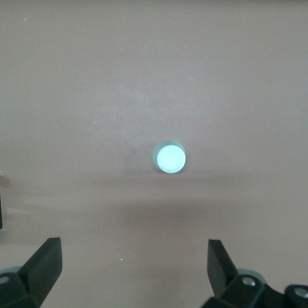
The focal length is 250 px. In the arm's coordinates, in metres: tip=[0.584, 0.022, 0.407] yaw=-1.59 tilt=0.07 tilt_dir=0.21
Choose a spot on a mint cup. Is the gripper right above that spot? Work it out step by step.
Mint cup: at (171, 158)
Going straight down, the gripper lands at: (150, 172)
Gap right in the picture ≈ 0.043 m
Gap up in the picture ≈ 0.038 m
Picture right, in the arm's axes = (cos(yaw), sin(yaw)) = (cos(-1.59), sin(-1.59)) = (-0.019, -1.000)
Picture up, in the arm's axes = (-sin(yaw), cos(yaw)) = (1.000, -0.019)
Move = gap right × picture right + gap up × picture up = 0.043 × (-0.019, -1.000) + 0.038 × (1.000, -0.019) = (0.037, -0.044) m
Target = tip + move = (0.584, 0.022) + (0.037, -0.044) = (0.621, -0.022) m
Length of the move = √(0.037² + (-0.044)²) = 0.057 m
Lined up (within 0.02 m)? 0.057 ≥ 0.02, so no
